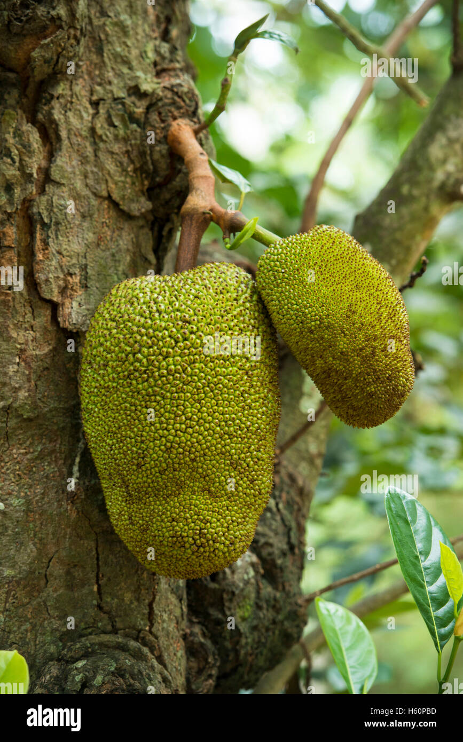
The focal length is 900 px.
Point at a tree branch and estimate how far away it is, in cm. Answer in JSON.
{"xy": [203, 199], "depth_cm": 102.0}
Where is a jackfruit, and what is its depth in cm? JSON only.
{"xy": [182, 415], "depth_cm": 89.6}
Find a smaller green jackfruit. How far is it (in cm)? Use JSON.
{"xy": [340, 321], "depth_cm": 92.9}
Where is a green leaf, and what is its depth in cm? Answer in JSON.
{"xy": [421, 561], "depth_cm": 90.5}
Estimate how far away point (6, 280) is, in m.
0.963
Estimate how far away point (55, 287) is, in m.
0.983
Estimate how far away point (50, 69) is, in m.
0.984
